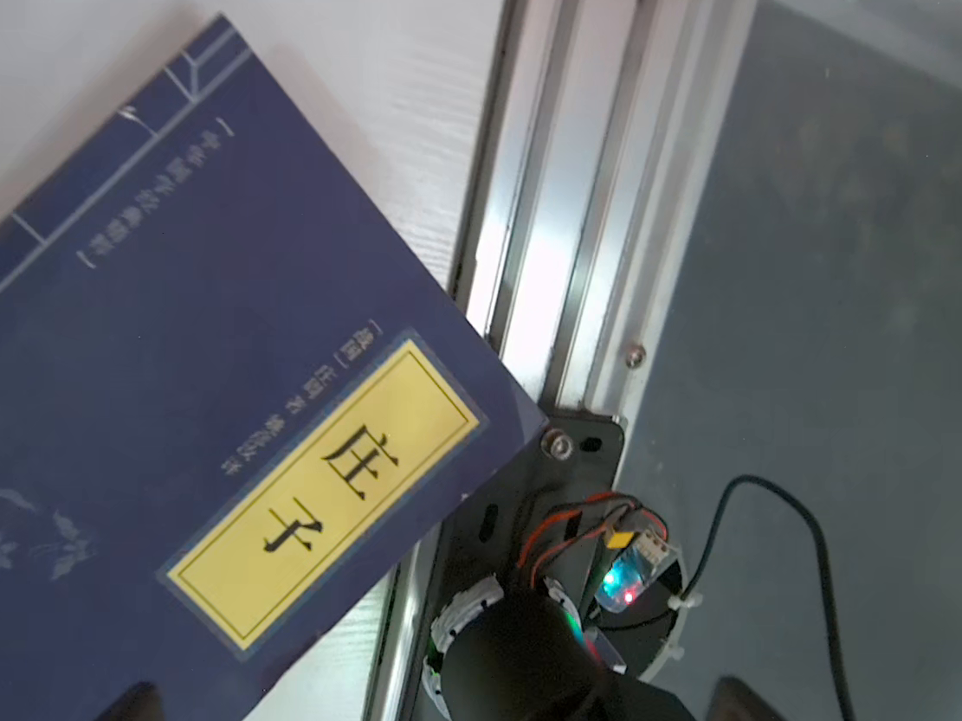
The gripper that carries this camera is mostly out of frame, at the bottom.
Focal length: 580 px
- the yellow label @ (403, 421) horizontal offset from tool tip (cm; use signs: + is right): -1.3
